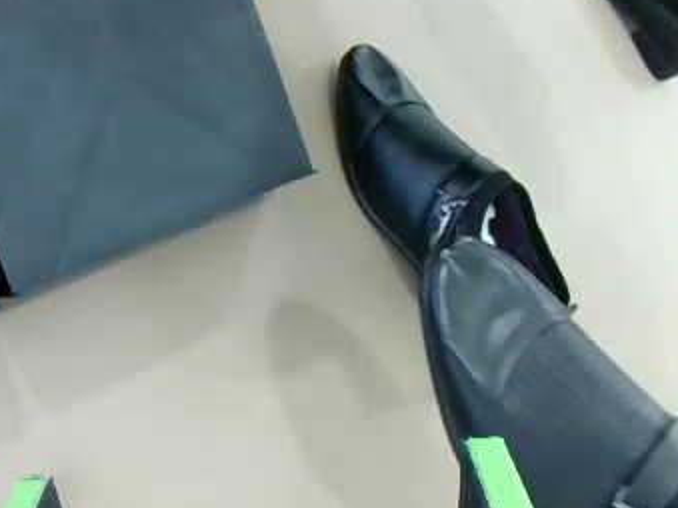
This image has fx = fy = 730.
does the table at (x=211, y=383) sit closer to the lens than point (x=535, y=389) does No.
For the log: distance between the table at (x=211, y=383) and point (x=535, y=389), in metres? 0.219 metres.
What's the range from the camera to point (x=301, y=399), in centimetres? 49.3 centimetres.
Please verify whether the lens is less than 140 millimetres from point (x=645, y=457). No.
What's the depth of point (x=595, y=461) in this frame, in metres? 0.324 metres.
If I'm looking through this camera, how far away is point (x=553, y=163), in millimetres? 710 millimetres.
